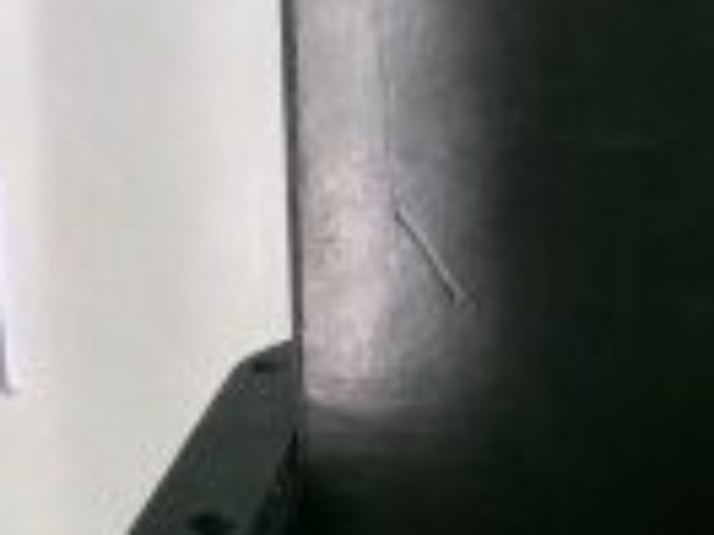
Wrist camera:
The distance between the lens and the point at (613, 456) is 0.08m.
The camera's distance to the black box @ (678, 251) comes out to 0.07m.
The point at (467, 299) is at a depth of 0.08m.
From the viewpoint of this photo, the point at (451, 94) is 0.08m away.
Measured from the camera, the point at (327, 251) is 0.08m away.
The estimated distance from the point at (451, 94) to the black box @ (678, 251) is 0.02m.
